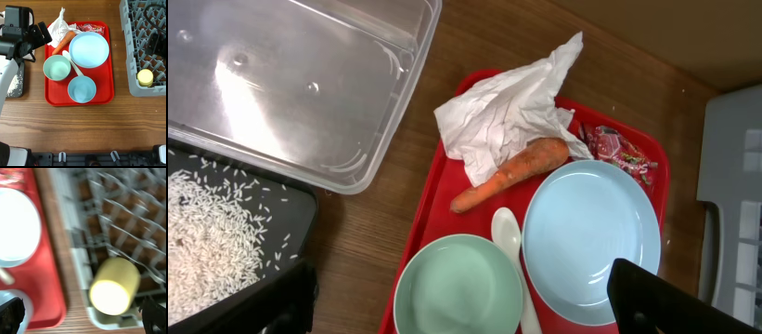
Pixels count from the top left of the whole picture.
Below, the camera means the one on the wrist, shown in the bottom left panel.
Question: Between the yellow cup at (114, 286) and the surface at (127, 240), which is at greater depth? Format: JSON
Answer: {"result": "surface at (127, 240)"}

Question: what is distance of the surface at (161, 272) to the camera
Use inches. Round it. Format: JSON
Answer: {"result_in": 11}

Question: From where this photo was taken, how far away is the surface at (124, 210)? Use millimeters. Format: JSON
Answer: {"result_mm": 292}

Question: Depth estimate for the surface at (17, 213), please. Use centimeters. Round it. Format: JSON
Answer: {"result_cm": 36}

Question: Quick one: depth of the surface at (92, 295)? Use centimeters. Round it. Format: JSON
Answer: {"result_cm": 22}

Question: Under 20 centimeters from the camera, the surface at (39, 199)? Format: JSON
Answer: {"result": false}

